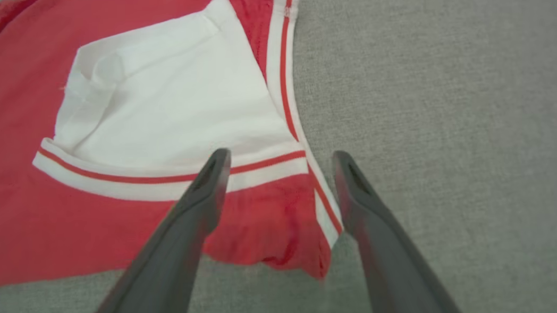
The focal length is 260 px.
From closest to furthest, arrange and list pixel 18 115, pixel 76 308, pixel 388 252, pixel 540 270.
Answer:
1. pixel 388 252
2. pixel 540 270
3. pixel 76 308
4. pixel 18 115

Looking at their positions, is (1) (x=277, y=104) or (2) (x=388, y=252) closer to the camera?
(2) (x=388, y=252)

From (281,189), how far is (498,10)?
18.1 centimetres

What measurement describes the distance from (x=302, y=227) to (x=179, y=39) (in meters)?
0.141

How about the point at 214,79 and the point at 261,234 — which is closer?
the point at 261,234

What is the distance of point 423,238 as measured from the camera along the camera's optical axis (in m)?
0.130

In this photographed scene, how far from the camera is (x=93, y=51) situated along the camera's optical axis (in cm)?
16.2

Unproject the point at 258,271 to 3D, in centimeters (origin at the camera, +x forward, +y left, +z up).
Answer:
(13.7, 1.0, -5.9)

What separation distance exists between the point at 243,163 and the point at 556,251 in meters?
0.165

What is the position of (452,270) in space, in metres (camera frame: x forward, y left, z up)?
(0.126, -0.085, -0.056)

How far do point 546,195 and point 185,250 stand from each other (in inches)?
6.79

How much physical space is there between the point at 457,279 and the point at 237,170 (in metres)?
0.123

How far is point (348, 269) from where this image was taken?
132 mm

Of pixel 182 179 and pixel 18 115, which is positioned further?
pixel 18 115

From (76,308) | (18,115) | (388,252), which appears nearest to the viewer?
(388,252)

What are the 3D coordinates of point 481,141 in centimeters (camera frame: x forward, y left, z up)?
(13.6, -11.1, 0.8)

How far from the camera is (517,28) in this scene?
151 millimetres

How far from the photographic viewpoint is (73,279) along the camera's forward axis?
0.148 metres

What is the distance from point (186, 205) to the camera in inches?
3.14

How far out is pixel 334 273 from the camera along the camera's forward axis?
0.435ft

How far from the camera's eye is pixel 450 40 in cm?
15.3

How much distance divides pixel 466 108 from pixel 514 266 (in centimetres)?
8.4

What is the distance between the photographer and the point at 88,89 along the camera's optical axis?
0.150 meters
